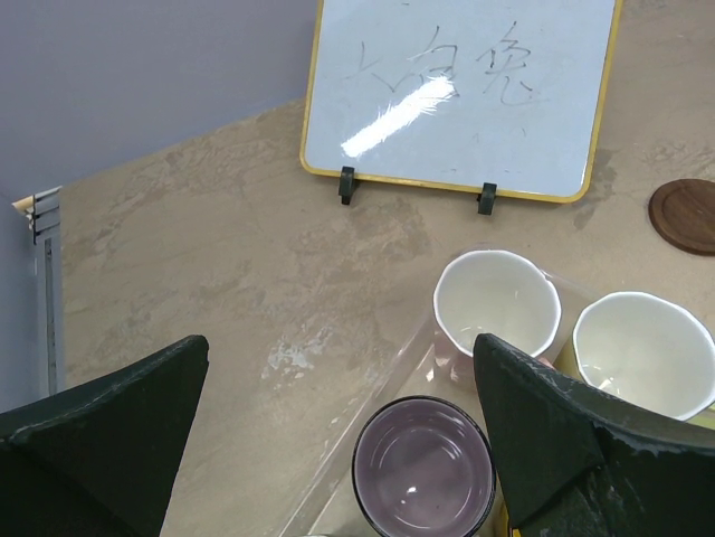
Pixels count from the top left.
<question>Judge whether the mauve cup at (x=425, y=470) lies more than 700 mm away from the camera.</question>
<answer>Nope.</answer>
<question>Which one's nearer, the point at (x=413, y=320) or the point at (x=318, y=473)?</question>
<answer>The point at (x=318, y=473), by the look of it.</answer>
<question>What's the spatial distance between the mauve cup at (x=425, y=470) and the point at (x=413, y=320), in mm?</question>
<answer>Roughly 147 mm.</answer>
